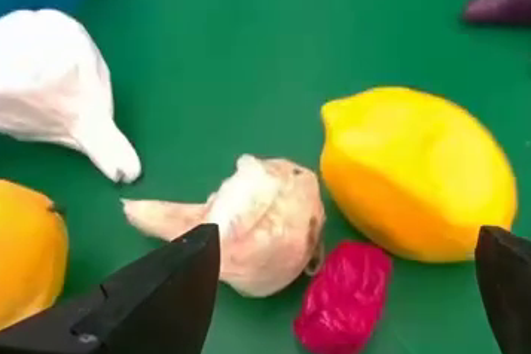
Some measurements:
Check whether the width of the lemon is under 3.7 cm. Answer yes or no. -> no
